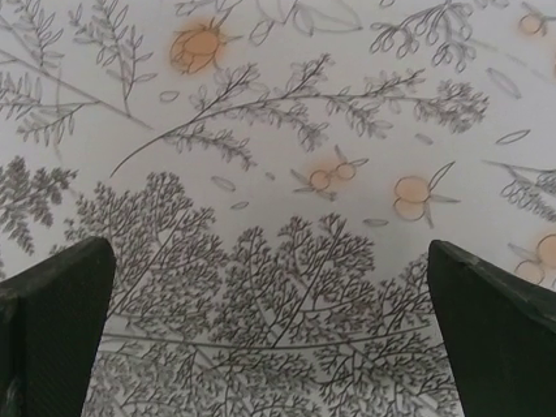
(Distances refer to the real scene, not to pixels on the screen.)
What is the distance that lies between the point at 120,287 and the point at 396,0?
14.1cm

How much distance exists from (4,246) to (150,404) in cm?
7.8

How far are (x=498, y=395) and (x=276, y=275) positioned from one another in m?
0.081

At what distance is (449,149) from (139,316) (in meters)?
0.119

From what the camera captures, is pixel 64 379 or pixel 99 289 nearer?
pixel 64 379

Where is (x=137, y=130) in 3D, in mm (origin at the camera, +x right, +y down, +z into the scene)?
(-52, -28, 184)

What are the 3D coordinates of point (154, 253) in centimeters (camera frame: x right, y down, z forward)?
(-4.3, 1.6, 17.8)

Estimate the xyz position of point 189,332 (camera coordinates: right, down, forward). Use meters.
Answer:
(-0.030, 0.042, 0.173)

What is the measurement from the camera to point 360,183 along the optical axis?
0.566ft

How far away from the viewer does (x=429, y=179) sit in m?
0.170

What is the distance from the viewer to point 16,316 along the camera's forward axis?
87 mm

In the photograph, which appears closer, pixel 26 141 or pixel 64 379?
pixel 64 379

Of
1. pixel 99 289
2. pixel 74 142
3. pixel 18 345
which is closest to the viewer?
pixel 18 345

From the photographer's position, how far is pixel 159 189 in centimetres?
18.0

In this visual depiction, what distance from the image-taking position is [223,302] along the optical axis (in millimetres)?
173

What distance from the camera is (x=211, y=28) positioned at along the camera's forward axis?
0.186m

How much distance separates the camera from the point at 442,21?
17.6 cm

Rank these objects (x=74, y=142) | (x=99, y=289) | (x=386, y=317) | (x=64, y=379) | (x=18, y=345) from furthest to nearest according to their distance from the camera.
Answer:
(x=74, y=142) → (x=386, y=317) → (x=99, y=289) → (x=64, y=379) → (x=18, y=345)

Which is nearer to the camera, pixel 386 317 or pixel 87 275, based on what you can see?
pixel 87 275

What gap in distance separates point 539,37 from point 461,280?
0.329ft

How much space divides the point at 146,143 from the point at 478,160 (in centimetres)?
11.5

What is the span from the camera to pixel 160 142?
0.599ft

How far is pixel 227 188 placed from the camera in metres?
0.177
